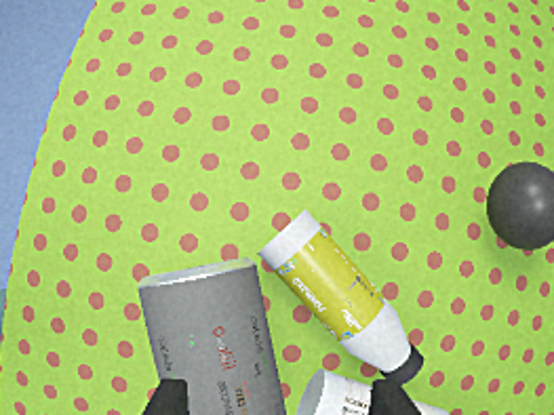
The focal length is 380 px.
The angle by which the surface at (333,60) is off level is 0 degrees.
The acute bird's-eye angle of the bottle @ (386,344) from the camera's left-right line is 48 degrees.
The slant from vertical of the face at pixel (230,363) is 67 degrees.
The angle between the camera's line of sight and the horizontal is 84 degrees.
